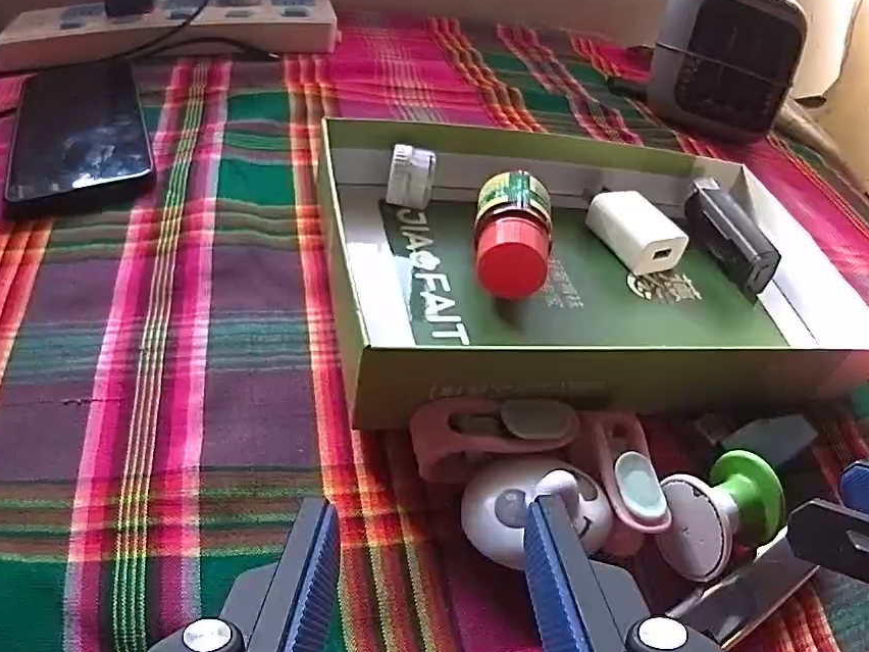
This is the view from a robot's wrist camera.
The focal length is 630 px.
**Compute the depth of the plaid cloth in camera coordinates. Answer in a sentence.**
Its depth is about 17.2cm.

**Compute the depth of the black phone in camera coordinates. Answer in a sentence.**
Its depth is about 26.9cm.

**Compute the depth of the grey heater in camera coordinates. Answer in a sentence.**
Its depth is about 39.1cm.

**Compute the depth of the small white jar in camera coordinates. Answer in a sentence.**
Its depth is about 26.4cm.

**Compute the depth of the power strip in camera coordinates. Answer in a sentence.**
Its depth is about 38.8cm.

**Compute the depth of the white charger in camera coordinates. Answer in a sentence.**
Its depth is about 26.9cm.

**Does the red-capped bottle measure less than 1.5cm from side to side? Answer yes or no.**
No.

